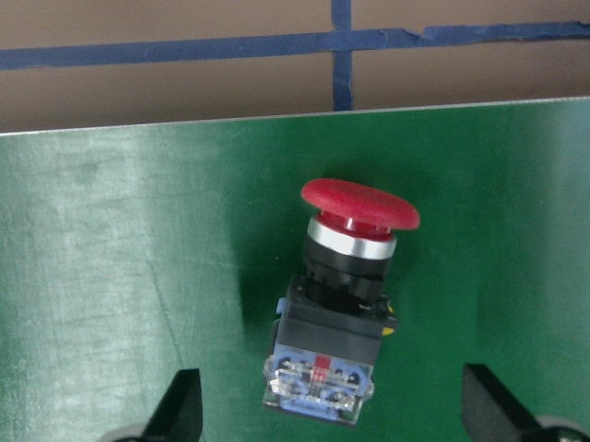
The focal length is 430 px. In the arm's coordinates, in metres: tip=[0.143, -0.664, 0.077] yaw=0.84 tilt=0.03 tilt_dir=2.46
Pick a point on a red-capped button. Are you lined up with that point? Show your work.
Red-capped button: pixel (353, 207)
Where the gripper would land: (328, 375)
Offset right in the image ≈ 0.008 m
Offset up in the image ≈ 0.064 m
Image right, in the arm's axes = (cos(yaw), sin(yaw)) = (cos(0.84), sin(0.84)) = (0.667, 0.745)
Image up, in the arm's axes = (-sin(yaw), cos(yaw)) = (-0.745, 0.667)
Move = offset right × image right + offset up × image up = 0.008 × (0.667, 0.745) + 0.064 × (-0.745, 0.667) = (-0.042, 0.049) m
Goal = tip + move = (0.143, -0.664) + (-0.042, 0.049) = (0.101, -0.615) m
Distance to move = √((-0.042)² + 0.049²) = 0.065 m
Lined up (within 0.02 m)? 0.065 ≥ 0.02, so no
